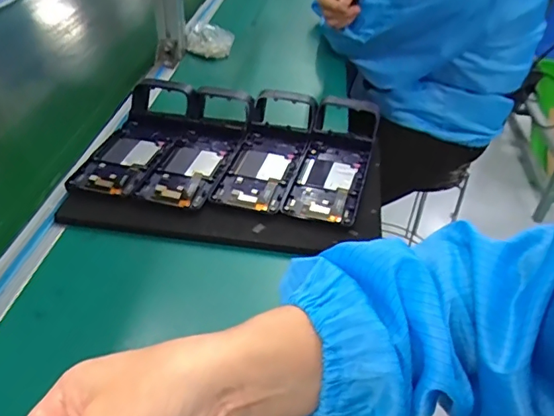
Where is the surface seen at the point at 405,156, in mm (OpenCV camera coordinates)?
(289, -117, 1123)

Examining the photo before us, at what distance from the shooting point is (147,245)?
20.08 inches

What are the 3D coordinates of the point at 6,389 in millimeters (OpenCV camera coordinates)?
(-209, 140, 386)

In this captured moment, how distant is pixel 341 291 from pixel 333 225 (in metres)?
0.247

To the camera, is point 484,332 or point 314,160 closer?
point 484,332

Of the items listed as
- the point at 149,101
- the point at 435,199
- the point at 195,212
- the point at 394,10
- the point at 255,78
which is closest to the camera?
the point at 195,212

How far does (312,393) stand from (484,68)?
885mm

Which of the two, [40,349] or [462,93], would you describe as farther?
[462,93]

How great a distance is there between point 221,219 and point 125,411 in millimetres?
323

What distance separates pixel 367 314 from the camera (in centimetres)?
25.9

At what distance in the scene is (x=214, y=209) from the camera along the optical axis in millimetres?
539

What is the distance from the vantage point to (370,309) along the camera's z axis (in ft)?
0.863

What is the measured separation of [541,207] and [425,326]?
2117mm

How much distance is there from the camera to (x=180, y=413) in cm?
21.9

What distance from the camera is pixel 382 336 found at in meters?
0.254

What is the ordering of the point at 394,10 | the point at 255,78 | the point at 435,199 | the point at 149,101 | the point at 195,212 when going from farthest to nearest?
the point at 435,199 → the point at 255,78 → the point at 394,10 → the point at 149,101 → the point at 195,212

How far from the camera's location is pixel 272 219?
1.733ft

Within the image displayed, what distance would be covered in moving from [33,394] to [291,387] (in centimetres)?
25.3

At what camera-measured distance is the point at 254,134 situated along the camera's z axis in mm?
654

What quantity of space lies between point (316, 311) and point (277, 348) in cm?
3.3

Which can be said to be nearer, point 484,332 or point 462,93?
point 484,332

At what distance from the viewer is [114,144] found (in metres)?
0.636

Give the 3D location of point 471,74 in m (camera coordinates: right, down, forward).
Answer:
(0.377, -0.259, 0.967)
